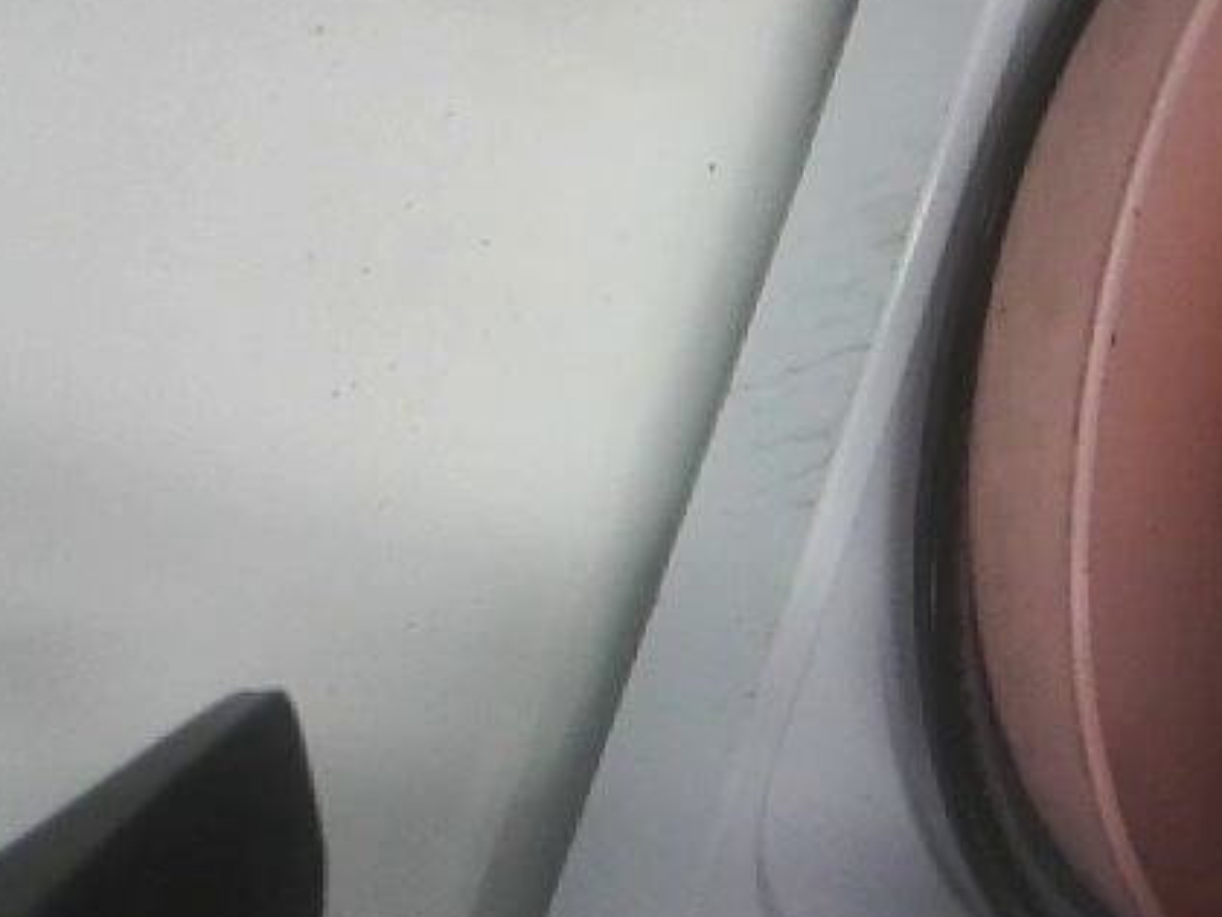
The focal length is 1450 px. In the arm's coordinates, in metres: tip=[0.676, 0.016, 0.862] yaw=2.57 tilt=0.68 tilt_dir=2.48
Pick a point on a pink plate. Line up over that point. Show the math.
Pink plate: at (1179, 685)
Where the gripper would land: (316, 371)
Offset right in the image ≈ 0.121 m
Offset up in the image ≈ -0.071 m
Image right, in the arm's axes = (cos(yaw), sin(yaw)) = (cos(2.57), sin(2.57)) = (-0.841, 0.541)
Image up, in the arm's axes = (-sin(yaw), cos(yaw)) = (-0.541, -0.841)
Move = offset right × image right + offset up × image up = 0.121 × (-0.841, 0.541) + (-0.071) × (-0.541, -0.841) = (-0.063, 0.125) m
New position = tip + move = (0.676, 0.016) + (-0.063, 0.125) = (0.613, 0.141) m
Distance to move = √((-0.063)² + 0.125²) = 0.140 m
Lined up before the move (within 0.02 m)? 0.140 ≥ 0.02, so no
